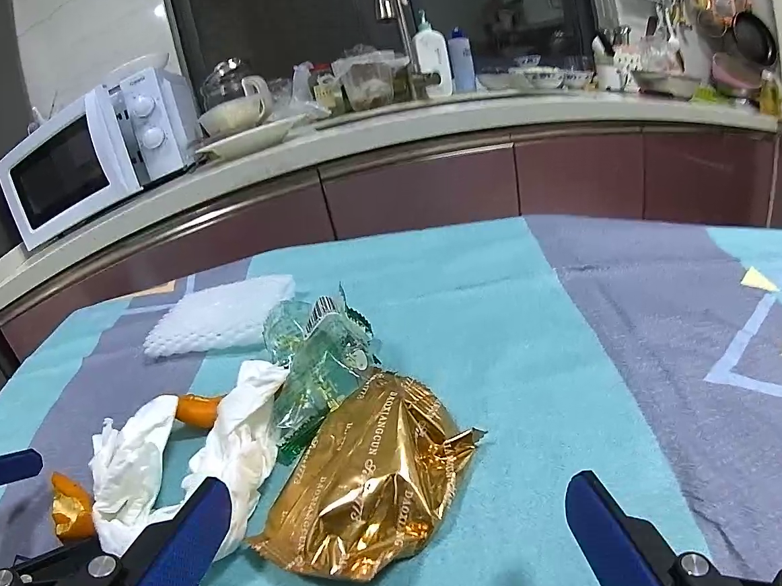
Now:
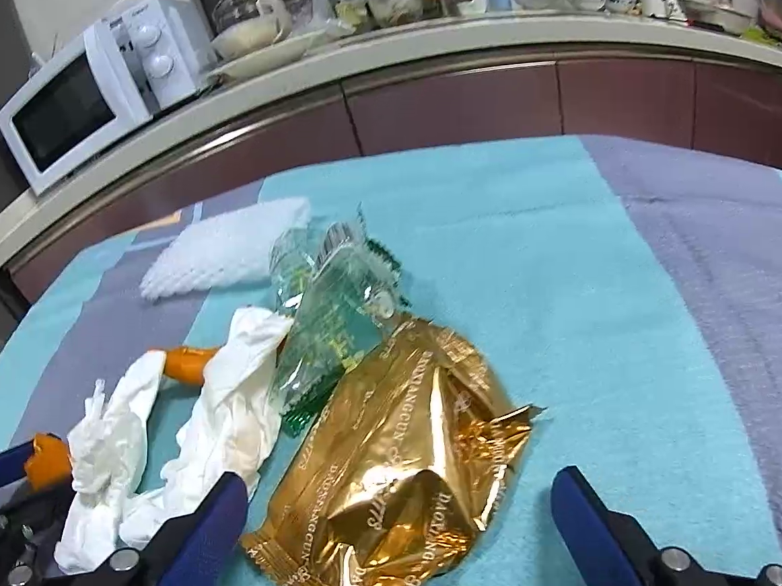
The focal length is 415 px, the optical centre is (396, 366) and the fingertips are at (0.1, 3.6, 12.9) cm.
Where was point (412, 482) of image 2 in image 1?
[384, 484]
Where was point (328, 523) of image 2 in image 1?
[319, 519]
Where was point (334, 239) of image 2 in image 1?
[321, 308]
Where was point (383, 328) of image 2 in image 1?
[359, 378]
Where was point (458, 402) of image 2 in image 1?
[418, 429]
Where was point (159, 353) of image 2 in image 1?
[171, 397]
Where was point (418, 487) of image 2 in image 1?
[389, 487]
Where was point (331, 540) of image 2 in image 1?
[322, 532]
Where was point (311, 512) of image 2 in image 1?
[306, 512]
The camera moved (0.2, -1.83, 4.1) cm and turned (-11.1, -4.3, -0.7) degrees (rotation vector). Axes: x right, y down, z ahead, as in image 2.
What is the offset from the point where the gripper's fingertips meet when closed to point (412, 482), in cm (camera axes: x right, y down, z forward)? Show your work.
In image 1: (384, 484)
Lens distortion: small
Without the rotation = (384, 484) rotated by (11.1, 4.3, 0.7) degrees = (414, 401)
Parallax in y = 401 - 482 = -81 px
Pixels from centre = 401 - 366 = 35 px
Depth = (focal length * move down - pixels from centre * move ahead) / parallax = (415 * (-1.83) - 35 * 4.1) / (-81) = (-759.45 - 143.5) / (-81) = -902.95 / (-81) = 11.1 cm
Right of the camera = (x - centre x) * depth / focal length = (412 - 396) * 11.1 / 415 = 0.4 cm
Down from the camera = (y - centre y) * depth / focal length = (482 - 366) * 11.1 / 415 = 3.1 cm
Offset = (right, down, depth) - fingertips = (0.4, 3.1, 11.1) - (0.1, 3.6, 12.9) = (0.3, -0.5, -1.8) cm
Would the fingertips close on that exact spot? yes
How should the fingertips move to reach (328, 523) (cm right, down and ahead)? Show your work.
In image 1: (319, 519)
Lens distortion: small
Without the rotation = (319, 519) rotated by (11.1, 4.3, 0.7) degrees = (353, 431)
Parallax in y = 431 - 523 = -92 px
Pixels from centre = 431 - 366 = 65 px
Depth = (focal length * move down - pixels from centre * move ahead) / parallax = (415 * (-1.83) - 65 * 4.1) / (-92) = (-759.45 - 266.5) / (-92) = -1025.95 / (-92) = 11.2 cm
Right of the camera ≈ -1.9 cm
Down from the camera ≈ 4.5 cm
Offset = (right, down, depth) - fingertips = (-1.9, 4.5, 11.2) - (0.1, 3.6, 12.9) = (-2.0, 0.9, -1.7) cm
Would the fingertips close on that exact spot? maybe
